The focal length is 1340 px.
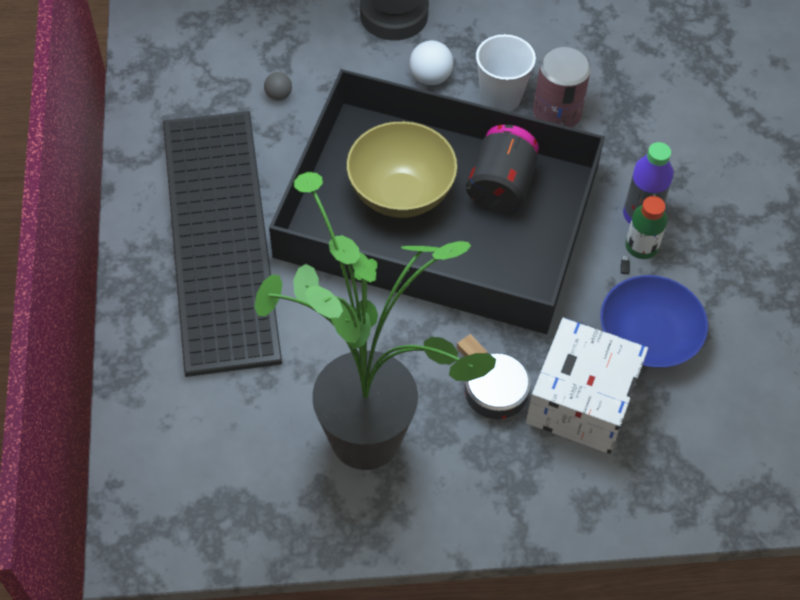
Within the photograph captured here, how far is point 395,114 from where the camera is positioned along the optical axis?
2015 millimetres

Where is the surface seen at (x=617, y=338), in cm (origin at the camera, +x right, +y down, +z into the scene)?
(28.1, 5.0, 173.0)

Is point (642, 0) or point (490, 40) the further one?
point (642, 0)

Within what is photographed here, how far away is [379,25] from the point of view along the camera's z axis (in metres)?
2.079

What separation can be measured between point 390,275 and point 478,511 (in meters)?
0.349

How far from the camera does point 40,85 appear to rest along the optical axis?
1859 millimetres

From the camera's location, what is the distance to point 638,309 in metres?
1.846

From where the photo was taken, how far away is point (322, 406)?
163.3cm

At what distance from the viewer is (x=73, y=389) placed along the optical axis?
75.56 inches

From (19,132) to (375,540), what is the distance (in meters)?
1.499

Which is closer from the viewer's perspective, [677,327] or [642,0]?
[677,327]

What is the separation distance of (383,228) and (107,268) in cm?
39.2

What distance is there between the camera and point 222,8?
2.135 metres

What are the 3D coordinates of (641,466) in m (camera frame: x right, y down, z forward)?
(0.311, 0.215, 1.726)

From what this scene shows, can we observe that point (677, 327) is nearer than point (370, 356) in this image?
No

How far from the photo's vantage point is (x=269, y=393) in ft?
5.817

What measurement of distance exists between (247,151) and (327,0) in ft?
1.111

